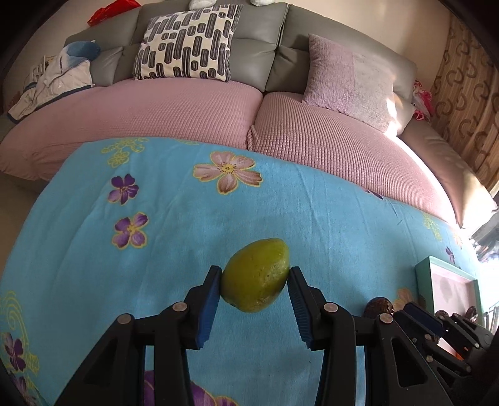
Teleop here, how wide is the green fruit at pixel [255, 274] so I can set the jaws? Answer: 3.5 centimetres.
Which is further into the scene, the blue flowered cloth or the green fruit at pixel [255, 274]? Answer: The blue flowered cloth.
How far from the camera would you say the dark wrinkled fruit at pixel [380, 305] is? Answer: 14.6 centimetres.
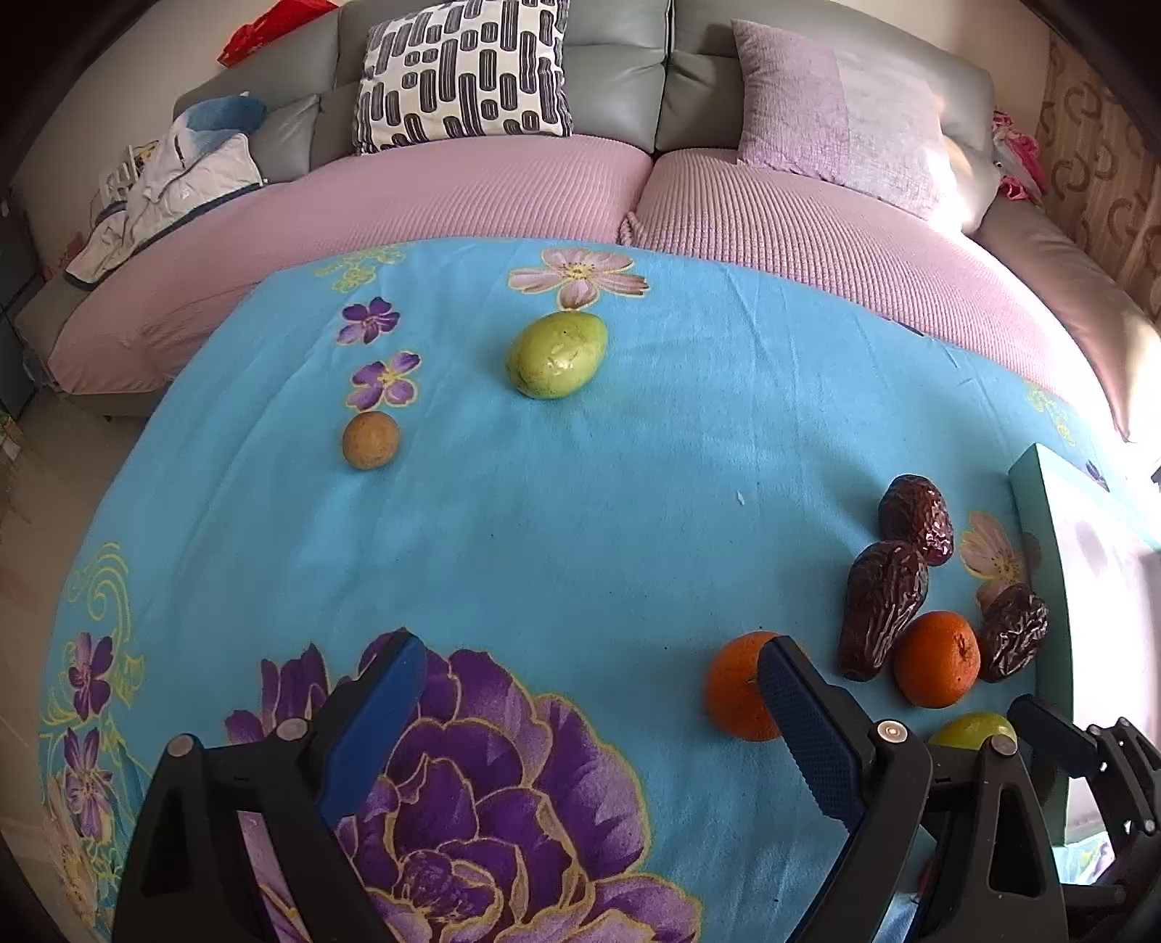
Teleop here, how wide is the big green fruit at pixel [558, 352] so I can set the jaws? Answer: 4.3 centimetres.
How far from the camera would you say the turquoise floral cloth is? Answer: 16.2 centimetres.
